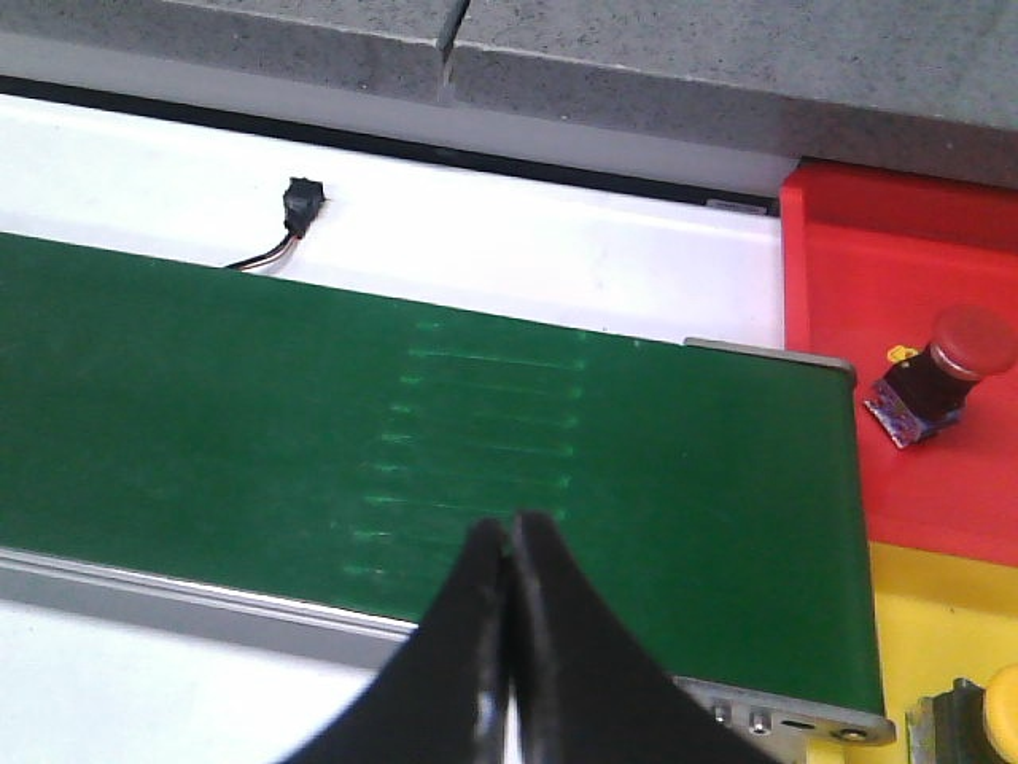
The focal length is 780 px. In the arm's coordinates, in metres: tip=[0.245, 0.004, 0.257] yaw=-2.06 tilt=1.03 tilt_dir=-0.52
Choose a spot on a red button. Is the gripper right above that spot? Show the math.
Red button: pixel (977, 341)
Where the gripper would land: below the picture
Offset right in the picture ≈ 0.219 m
Offset up in the picture ≈ 0.184 m
Picture right, in the arm's axes = (cos(yaw), sin(yaw)) = (cos(-2.06), sin(-2.06)) = (-0.470, -0.883)
Picture up, in the arm's axes = (-sin(yaw), cos(yaw)) = (0.883, -0.470)
Move = offset right * picture right + offset up * picture up = 0.219 * (-0.470, -0.883) + 0.184 * (0.883, -0.470) = (0.060, -0.280) m
Target = tip + move = (0.245, 0.004) + (0.060, -0.280) = (0.305, -0.276) m
Distance to move = sqrt(0.060^2 + (-0.280)^2) = 0.286 m
Lined up (within 0.02 m)? 0.286 >= 0.02, so no
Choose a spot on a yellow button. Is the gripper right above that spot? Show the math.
Yellow button: pixel (1002, 691)
Where the gripper would land: below the picture
Offset right in the picture ≈ 0.174 m
Offset up in the picture ≈ 0.033 m
Picture right, in the arm's axes = (cos(yaw), sin(yaw)) = (cos(-2.06), sin(-2.06)) = (-0.470, -0.883)
Picture up, in the arm's axes = (-sin(yaw), cos(yaw)) = (0.883, -0.470)
Move = offset right * picture right + offset up * picture up = 0.174 * (-0.470, -0.883) + 0.033 * (0.883, -0.470) = (-0.053, -0.169) m
Target = tip + move = (0.245, 0.004) + (-0.053, -0.169) = (0.192, -0.165) m
Distance to move = sqrt((-0.053)^2 + (-0.169)^2) = 0.177 m
Lined up (within 0.02 m)? 0.177 >= 0.02, so no
